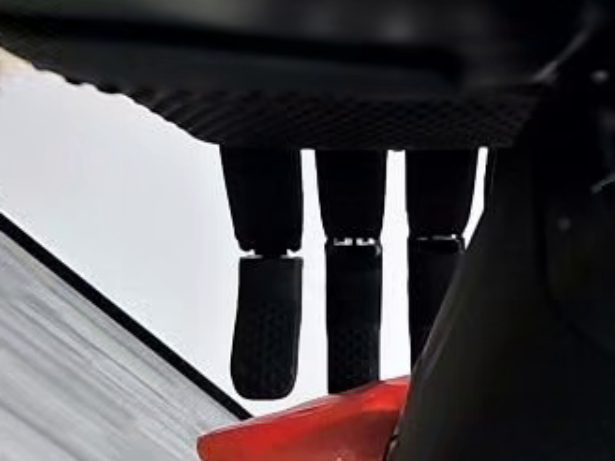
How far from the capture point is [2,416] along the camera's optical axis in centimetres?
120.7

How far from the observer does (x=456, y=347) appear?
0.227 feet

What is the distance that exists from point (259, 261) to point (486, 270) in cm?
9.6

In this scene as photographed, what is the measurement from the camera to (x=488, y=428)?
0.067 meters

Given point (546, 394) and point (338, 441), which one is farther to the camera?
point (338, 441)

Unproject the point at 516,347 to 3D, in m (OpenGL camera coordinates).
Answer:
(0.024, -0.013, -0.061)

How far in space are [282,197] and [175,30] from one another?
0.087m

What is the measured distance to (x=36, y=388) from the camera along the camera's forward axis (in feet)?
4.425

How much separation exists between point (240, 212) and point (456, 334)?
0.086m

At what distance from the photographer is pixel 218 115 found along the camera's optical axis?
8.8cm

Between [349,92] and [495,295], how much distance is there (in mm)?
28

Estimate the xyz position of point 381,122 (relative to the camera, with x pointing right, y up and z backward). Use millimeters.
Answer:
(11, 15, -83)

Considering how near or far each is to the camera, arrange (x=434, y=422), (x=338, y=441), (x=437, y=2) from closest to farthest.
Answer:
(x=437, y=2), (x=434, y=422), (x=338, y=441)

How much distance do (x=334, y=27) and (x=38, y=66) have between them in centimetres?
3.4

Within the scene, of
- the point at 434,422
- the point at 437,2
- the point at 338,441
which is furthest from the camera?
the point at 338,441

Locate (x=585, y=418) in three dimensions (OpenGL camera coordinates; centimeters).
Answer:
(3.2, -2.2, -6.1)

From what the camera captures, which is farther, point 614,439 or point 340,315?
point 340,315

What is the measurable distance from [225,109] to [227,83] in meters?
0.020

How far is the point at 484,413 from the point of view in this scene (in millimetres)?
67

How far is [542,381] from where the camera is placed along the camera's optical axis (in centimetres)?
6.1

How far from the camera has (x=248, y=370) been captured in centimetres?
15.1

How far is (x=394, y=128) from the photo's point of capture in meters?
0.085
